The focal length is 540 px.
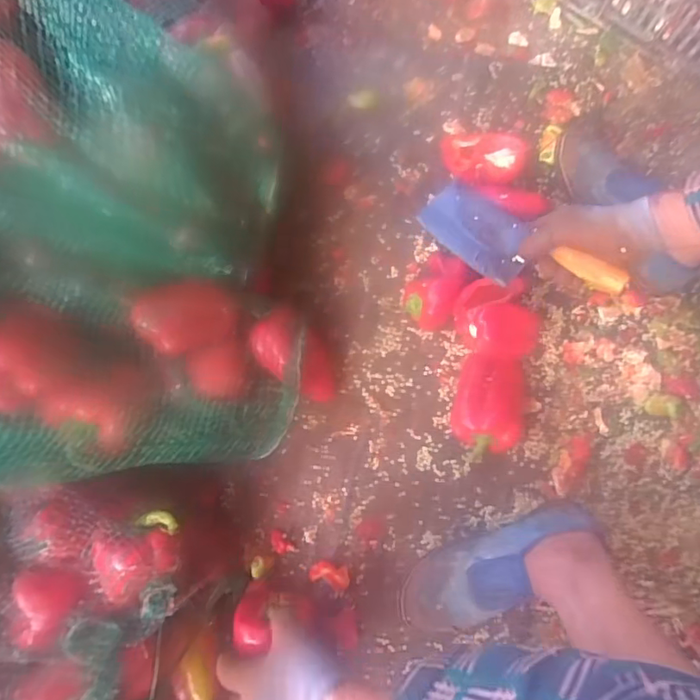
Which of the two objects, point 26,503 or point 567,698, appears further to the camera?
point 26,503

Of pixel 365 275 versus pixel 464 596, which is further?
pixel 365 275

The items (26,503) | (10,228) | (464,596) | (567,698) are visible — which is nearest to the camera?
(567,698)

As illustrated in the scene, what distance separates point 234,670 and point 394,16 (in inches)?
32.60

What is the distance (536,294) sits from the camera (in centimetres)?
67.0

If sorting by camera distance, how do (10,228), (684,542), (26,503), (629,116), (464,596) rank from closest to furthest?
(10,228) < (26,503) < (464,596) < (684,542) < (629,116)

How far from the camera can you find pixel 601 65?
72.4 centimetres

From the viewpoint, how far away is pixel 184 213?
1.671ft

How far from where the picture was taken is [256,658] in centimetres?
52.4

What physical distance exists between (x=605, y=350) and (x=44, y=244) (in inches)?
24.17

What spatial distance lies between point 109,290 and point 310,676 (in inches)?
15.16

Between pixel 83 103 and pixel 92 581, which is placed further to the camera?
pixel 92 581

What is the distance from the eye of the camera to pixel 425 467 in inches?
25.28

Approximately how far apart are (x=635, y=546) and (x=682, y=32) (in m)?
0.649

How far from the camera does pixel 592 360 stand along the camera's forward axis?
66.0 cm

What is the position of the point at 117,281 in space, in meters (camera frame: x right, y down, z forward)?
(-0.213, -0.063, 0.499)

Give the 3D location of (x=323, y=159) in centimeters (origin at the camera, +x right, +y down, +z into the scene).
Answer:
(-3.4, -24.7, 69.2)

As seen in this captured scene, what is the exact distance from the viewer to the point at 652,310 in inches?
26.53

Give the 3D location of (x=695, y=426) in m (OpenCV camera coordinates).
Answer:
(0.418, 0.092, 0.641)

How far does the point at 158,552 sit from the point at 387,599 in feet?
0.881

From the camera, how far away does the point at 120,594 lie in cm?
49.9

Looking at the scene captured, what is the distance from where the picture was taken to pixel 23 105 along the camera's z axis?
417mm

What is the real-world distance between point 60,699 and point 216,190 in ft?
1.550
